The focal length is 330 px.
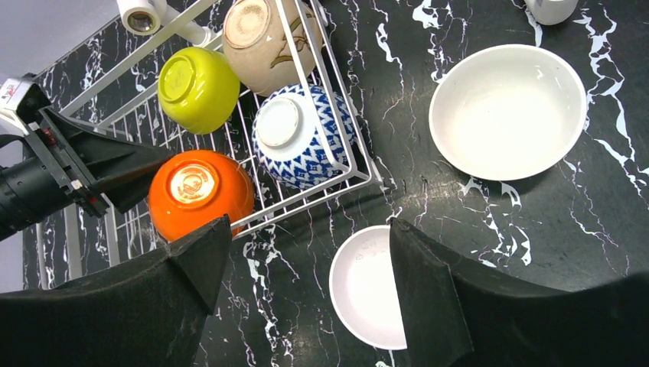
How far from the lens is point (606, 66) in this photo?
29.4 centimetres

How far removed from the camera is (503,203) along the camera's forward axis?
317 mm

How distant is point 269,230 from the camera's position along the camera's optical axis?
1.403 ft

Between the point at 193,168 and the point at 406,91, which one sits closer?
the point at 193,168

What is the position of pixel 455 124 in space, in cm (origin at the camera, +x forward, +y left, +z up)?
(31.8, -12.5, 6.0)

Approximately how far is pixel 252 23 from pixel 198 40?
0.149 m

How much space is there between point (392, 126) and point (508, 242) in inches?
6.57

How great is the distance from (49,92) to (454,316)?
92.5 cm

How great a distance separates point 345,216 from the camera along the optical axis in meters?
0.385

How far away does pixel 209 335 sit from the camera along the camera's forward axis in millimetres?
449

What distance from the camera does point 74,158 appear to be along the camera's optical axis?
301mm

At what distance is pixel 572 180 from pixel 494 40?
15.8 centimetres

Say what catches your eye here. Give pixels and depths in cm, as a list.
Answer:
- orange bowl [200,195]: 33.3 cm
- white bowl [367,287]: 34.6 cm
- yellow-green bowl [197,88]: 38.4 cm

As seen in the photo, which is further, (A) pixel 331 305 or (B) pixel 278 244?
(B) pixel 278 244

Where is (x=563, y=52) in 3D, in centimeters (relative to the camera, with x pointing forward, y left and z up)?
(31.0, -22.5, 12.7)

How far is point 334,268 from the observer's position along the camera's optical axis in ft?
1.077

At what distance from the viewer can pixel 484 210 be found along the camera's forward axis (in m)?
0.323
